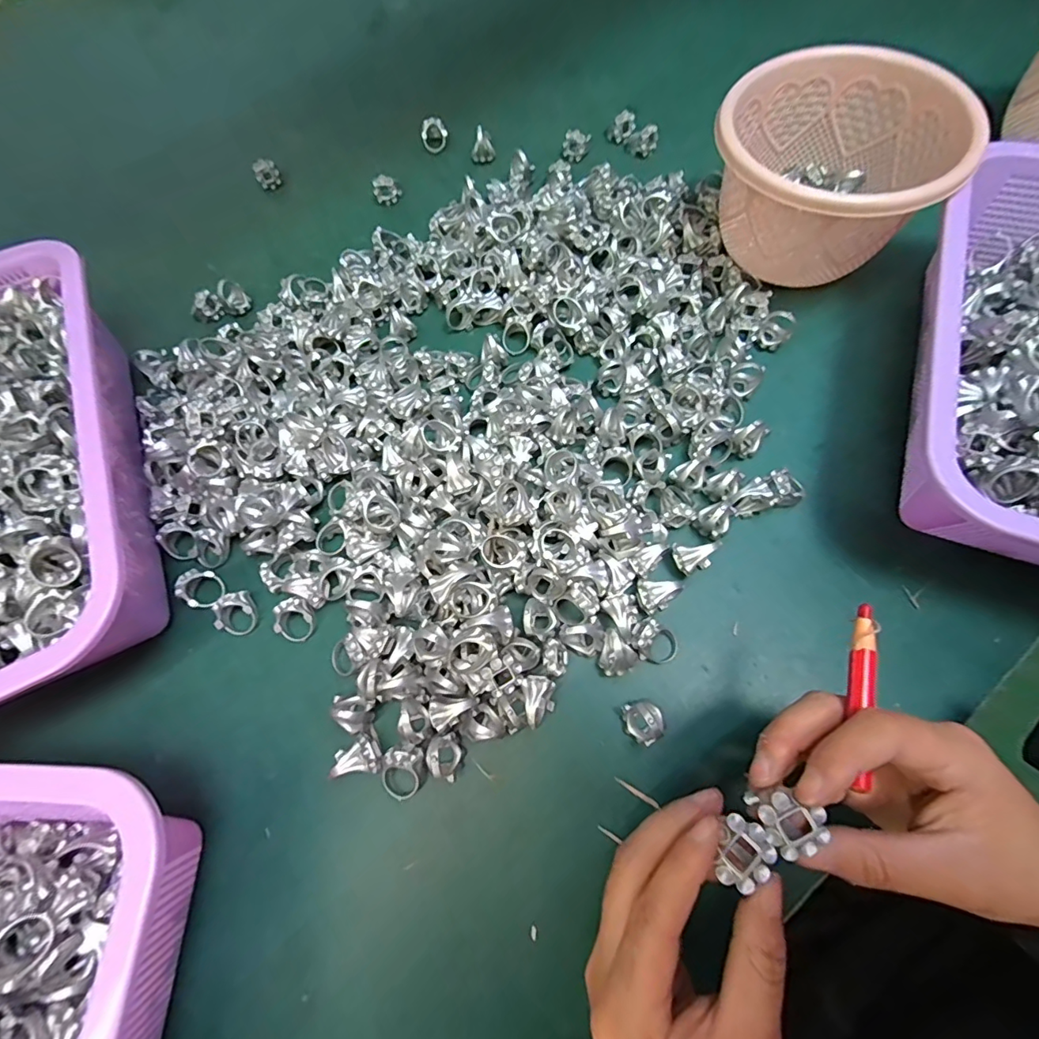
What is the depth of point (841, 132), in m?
0.287
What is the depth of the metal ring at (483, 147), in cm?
43.2
